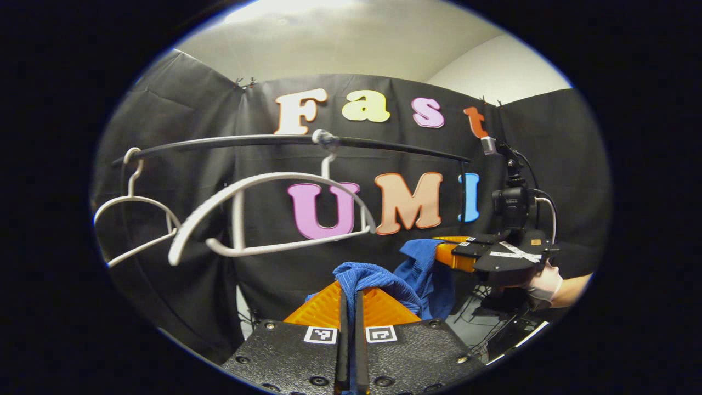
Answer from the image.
Is point <298, 205> in excess of 100 cm from the lens?
no

Camera distance of point <288, 322> (cm)?
I'd say 6.6 cm.

So how far away from us is point <363, 284> in this picture (cm)?
That's 12.3 cm.

Point <312, 253> or point <313, 303>, which one's closer?
Point <313, 303> is nearer the lens.

Depth reading at point <340, 109> (cm)?
Estimated at 74.2 cm.

How much distance lies between point <363, 284> and point <340, 109>, point to point (cm)?
I'd say 84.2 cm.

Looking at this photo, what's the depth of point <237, 306> (cm)?
I'd estimate 62.5 cm.

How much distance lies between point <237, 306> and point <298, 205>, point to point (cm)?
approx 74.2 cm

